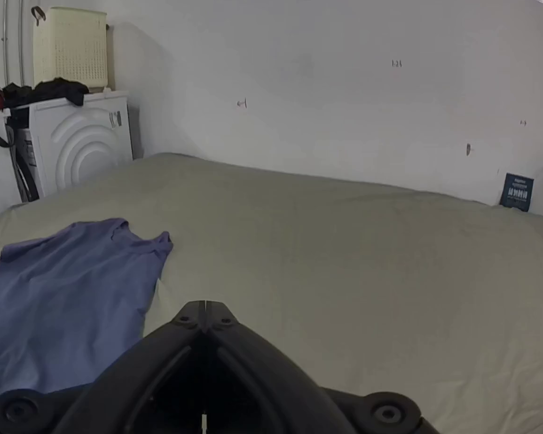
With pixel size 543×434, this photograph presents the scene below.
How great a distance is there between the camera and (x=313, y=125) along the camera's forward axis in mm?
1036

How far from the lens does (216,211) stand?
0.689m

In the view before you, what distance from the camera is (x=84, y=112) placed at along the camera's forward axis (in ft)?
2.863

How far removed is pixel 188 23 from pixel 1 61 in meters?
1.279

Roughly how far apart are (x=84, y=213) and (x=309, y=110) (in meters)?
0.890

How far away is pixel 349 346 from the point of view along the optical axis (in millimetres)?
344

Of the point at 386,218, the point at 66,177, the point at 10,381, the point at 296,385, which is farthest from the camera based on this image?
the point at 66,177

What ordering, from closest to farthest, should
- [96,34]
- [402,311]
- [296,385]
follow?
1. [296,385]
2. [402,311]
3. [96,34]

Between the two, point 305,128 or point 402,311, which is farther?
point 305,128

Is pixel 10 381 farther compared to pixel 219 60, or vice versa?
pixel 219 60

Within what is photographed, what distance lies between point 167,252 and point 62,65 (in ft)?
3.749

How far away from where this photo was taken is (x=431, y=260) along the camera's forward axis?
532mm

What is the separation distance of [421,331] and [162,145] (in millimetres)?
1356

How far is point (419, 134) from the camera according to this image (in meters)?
0.923

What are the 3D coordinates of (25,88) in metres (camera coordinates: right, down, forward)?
(-1.071, -0.566, 0.727)

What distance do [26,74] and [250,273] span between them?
1908 millimetres

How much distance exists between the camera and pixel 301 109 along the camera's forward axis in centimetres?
102.3

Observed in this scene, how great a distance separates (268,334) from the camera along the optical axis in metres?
0.356

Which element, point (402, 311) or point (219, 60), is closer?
point (402, 311)

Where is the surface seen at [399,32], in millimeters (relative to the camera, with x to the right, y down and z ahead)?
(524, -652, 783)

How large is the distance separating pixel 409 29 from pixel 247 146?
850mm

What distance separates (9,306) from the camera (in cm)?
28.7

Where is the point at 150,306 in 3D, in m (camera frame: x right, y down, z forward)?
(-0.180, 0.145, 0.371)
